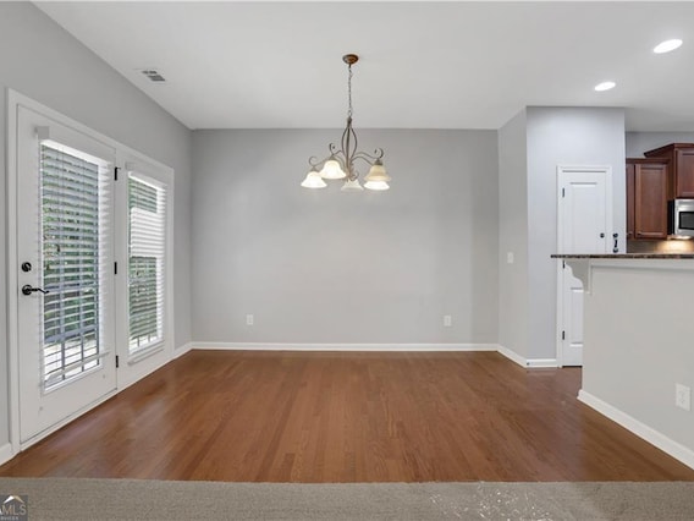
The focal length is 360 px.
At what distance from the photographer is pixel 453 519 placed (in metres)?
1.61

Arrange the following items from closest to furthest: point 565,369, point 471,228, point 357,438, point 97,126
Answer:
point 357,438 < point 97,126 < point 565,369 < point 471,228

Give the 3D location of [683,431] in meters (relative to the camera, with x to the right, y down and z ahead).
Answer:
(1.97, 1.00, 2.13)

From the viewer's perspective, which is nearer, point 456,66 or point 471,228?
point 456,66

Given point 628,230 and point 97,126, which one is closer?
point 97,126

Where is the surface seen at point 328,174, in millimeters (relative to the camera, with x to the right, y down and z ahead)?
(-144, -652, 2695)

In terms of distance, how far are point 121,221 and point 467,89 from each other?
3.45 metres

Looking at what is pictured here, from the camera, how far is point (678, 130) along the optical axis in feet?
15.4

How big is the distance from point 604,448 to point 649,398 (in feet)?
1.54

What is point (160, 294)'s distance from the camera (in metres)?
3.89

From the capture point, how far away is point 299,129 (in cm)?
454

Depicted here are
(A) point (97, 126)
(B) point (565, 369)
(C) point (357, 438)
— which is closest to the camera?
(C) point (357, 438)

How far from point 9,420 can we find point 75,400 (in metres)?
0.52

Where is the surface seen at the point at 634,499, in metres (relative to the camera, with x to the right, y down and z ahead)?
(1.40, 1.17, 1.77)

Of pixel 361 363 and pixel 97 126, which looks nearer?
pixel 97 126

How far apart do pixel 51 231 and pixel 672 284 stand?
13.0 ft

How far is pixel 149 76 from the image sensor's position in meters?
3.18

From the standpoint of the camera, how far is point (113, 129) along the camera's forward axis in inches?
120

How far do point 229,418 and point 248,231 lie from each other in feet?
8.25

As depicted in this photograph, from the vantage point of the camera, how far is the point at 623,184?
3948mm

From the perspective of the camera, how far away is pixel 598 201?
12.8 feet

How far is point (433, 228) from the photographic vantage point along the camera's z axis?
15.0 feet

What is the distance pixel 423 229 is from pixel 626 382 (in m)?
2.58
